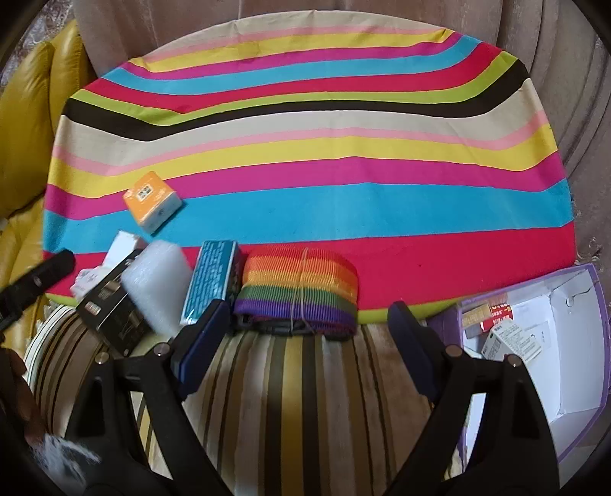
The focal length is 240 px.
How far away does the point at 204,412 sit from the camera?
9.1cm

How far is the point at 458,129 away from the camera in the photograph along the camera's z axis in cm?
29.6

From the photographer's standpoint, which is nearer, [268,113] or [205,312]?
[205,312]

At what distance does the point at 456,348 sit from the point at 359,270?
0.114 m

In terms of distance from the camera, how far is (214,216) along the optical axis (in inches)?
8.67

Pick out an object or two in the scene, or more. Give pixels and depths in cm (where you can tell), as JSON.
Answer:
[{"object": "teal box", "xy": [212, 279], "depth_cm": 14.6}, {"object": "rainbow strap roll", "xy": [302, 286], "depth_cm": 13.6}, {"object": "bubble-wrap block", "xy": [160, 282], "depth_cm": 12.3}, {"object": "open purple box", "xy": [573, 401]}, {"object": "black box", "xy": [111, 305], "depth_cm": 10.7}]

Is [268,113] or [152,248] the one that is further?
[268,113]

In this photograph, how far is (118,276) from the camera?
13.1 cm

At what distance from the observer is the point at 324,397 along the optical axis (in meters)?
0.103

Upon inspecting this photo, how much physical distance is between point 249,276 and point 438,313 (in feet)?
0.487

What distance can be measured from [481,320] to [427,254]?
0.076m

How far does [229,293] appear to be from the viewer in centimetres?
14.5

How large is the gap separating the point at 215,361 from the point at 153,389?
0.081 meters

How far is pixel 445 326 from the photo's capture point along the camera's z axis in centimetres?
15.9

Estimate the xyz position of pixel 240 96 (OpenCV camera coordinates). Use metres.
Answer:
(-0.134, -0.275, 0.385)

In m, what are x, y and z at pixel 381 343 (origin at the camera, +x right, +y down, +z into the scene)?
(0.046, 0.068, 0.136)

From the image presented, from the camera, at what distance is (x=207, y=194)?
0.782 feet

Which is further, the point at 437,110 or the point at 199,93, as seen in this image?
the point at 199,93
